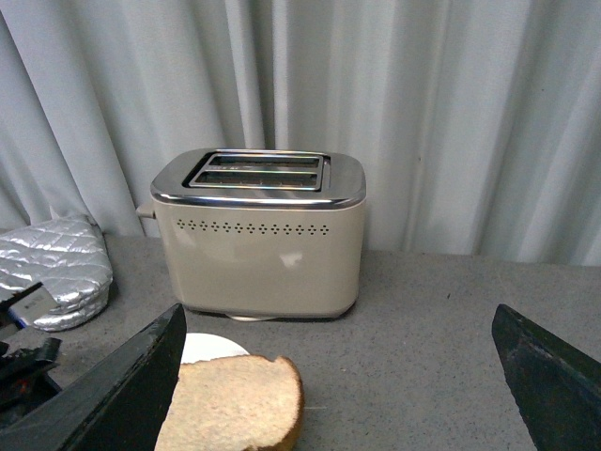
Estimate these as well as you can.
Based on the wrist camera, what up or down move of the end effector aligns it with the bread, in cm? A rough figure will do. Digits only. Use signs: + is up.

-21

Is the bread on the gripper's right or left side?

left

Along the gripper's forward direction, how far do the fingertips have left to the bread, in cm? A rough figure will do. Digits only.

12

